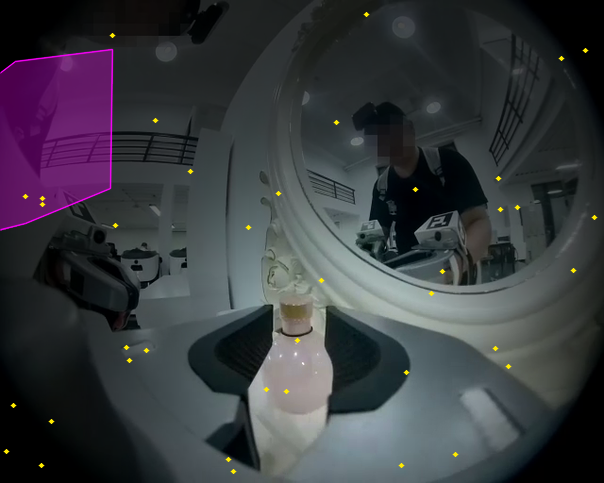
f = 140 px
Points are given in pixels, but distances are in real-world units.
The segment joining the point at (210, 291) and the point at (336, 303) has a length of 89 centimeters.
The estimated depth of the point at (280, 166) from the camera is 25 centimeters.
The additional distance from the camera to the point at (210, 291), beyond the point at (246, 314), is 69 centimeters.
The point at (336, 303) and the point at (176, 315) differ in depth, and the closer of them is the point at (336, 303).
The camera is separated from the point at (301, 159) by 26 centimeters.
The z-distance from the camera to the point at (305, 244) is 19 centimeters.
